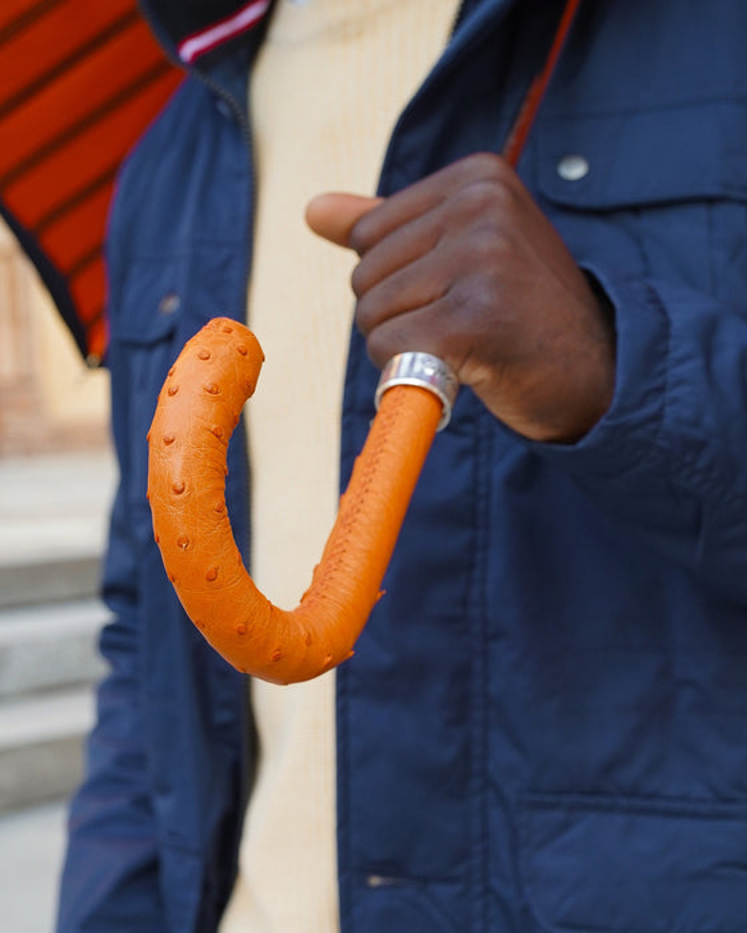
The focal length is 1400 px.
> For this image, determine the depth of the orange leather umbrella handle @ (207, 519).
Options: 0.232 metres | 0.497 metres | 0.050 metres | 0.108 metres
0.497 metres
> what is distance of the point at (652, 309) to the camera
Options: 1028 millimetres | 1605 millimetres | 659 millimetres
659 millimetres
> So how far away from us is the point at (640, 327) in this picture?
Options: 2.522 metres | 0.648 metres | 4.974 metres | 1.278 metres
0.648 metres
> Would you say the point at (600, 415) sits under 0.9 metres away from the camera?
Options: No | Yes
Yes
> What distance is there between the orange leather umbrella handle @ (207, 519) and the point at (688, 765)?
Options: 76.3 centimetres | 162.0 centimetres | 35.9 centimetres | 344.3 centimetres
35.9 centimetres
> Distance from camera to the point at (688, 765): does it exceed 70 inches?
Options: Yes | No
No
